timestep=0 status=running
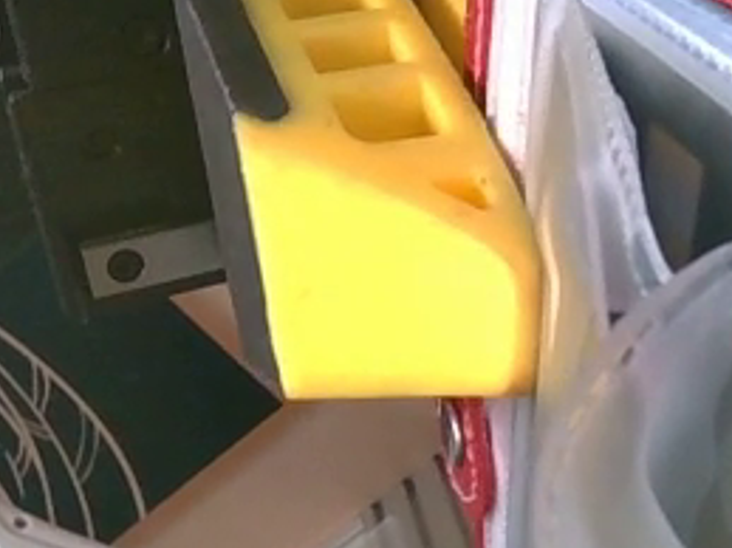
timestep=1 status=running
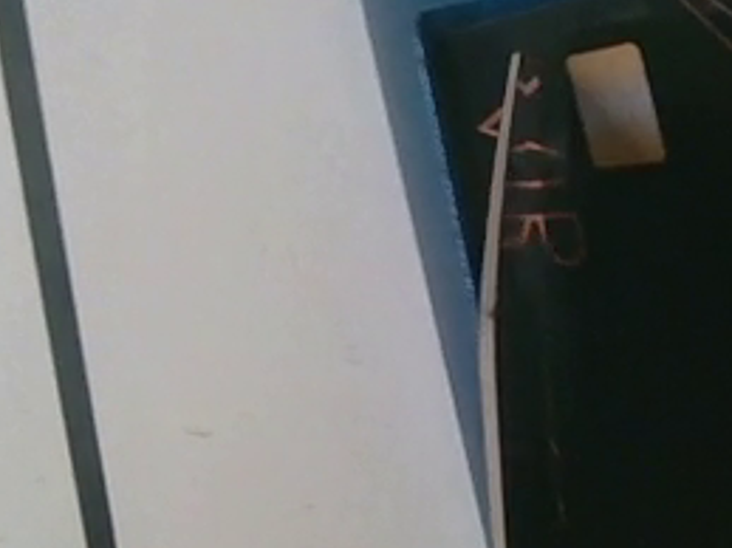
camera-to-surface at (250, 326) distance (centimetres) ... 14
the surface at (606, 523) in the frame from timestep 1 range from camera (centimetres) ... 10
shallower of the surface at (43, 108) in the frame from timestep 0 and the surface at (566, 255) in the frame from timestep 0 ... surface at (566, 255) in the frame from timestep 0
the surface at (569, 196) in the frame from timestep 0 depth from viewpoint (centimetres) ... 10
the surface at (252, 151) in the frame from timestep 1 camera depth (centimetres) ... 14
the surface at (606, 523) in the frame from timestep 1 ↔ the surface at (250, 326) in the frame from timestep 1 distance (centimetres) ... 6
